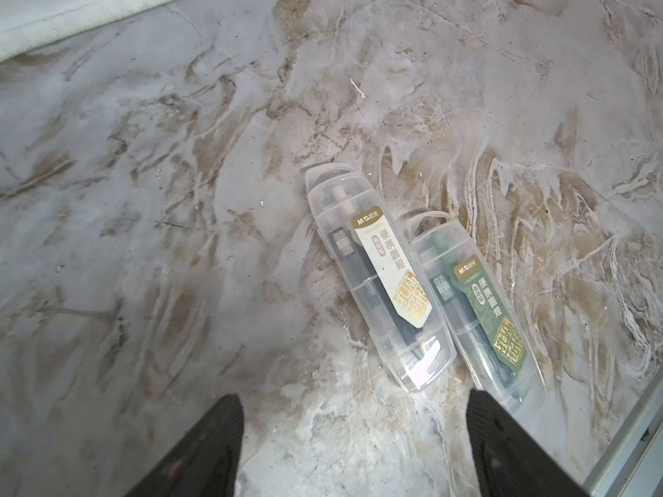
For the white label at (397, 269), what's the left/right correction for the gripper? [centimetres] 2.4 cm to the right
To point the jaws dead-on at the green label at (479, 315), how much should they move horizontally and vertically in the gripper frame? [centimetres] 7.7 cm to the right, 4.3 cm down
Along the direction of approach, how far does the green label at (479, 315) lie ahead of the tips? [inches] 3.6 in
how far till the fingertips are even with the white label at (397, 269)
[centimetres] 9.4 cm
